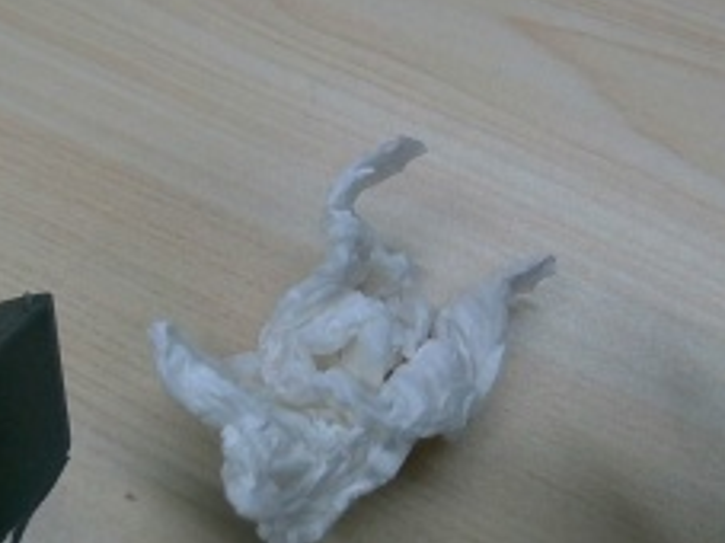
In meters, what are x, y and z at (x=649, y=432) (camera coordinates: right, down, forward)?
(0.048, 0.027, 0.119)

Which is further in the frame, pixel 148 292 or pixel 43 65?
pixel 43 65

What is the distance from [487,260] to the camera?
0.132 metres

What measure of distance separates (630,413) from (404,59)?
8.5cm

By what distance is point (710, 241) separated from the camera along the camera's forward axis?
0.438 feet

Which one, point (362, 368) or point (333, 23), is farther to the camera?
point (333, 23)

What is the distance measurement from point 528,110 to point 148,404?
0.095 metres

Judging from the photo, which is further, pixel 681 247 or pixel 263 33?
pixel 263 33

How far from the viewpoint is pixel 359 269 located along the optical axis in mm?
119

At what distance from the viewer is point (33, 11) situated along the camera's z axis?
15.7 centimetres

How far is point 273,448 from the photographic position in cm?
9.0

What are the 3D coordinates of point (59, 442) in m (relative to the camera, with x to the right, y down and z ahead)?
(-0.035, 0.020, 0.079)

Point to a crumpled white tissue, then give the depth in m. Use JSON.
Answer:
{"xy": [349, 365], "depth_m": 0.106}

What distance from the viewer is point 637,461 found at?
117 mm

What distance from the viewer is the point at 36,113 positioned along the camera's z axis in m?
0.146

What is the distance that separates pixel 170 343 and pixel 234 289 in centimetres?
3.4

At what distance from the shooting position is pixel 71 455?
11.7 cm

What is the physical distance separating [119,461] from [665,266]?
0.104 m
